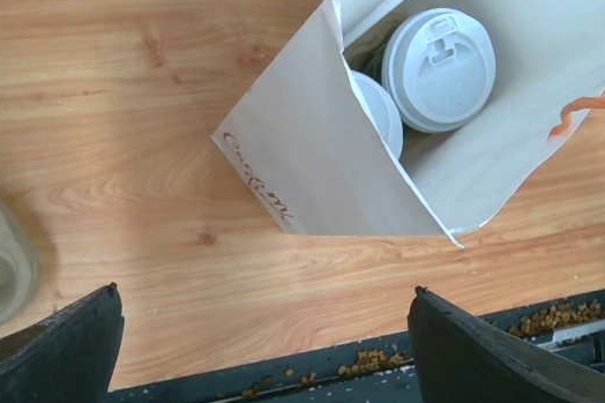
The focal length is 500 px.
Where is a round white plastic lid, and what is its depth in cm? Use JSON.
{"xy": [439, 56], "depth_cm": 36.5}
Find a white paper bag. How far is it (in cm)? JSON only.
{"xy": [572, 12], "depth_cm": 32.4}
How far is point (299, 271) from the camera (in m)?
0.461
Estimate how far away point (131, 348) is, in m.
0.424
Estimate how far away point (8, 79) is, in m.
0.401
